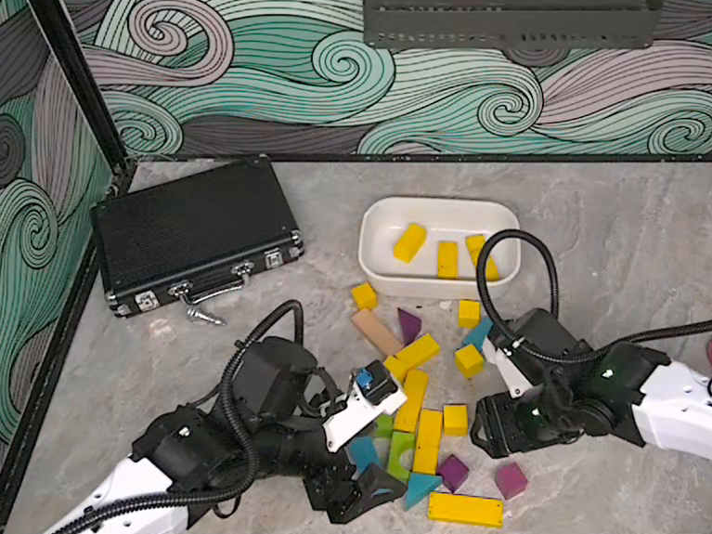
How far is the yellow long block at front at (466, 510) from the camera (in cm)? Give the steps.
Endpoints: (428, 506), (505, 513)
Actual size ≈ 9.5 cm
Size in pixels = √((505 - 428)² + (513 - 506)²) = 77 px
Focal length ≈ 670 px
Distance from the camera = focal length × actual size / size in pixels = 670 × 9.5 / 77 = 82.7 cm
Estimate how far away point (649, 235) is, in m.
1.128
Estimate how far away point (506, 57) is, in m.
1.126
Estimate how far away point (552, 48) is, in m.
1.123
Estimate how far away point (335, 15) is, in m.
1.062
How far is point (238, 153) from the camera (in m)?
1.267
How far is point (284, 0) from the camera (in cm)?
103.6
